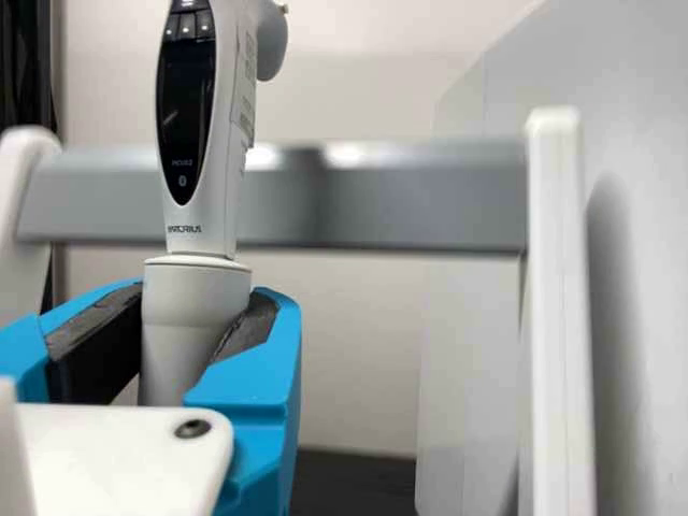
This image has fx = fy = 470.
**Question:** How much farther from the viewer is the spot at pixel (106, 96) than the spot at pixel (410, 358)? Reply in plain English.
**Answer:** Along the optical axis, the spot at pixel (106, 96) is offset behind the spot at pixel (410, 358) by 7.4 inches.

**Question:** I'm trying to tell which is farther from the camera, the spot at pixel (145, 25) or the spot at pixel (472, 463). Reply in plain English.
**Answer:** Comparing how far the spot at pixel (145, 25) and the spot at pixel (472, 463) are from the camera, the farther is the spot at pixel (145, 25).

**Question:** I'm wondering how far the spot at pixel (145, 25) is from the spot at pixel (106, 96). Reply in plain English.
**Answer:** In the real scene, the spot at pixel (106, 96) and the spot at pixel (145, 25) are separated by 6.3 inches, point to point.

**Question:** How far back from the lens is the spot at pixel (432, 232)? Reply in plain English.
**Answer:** The image puts the spot at pixel (432, 232) at a depth of 7.9 inches.

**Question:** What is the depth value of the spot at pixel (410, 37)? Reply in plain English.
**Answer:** In camera coordinates, the spot at pixel (410, 37) has a depth of 33.0 inches.

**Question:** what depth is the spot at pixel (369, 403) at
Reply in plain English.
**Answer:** The z-distance from the camera to the spot at pixel (369, 403) is 30.7 inches.

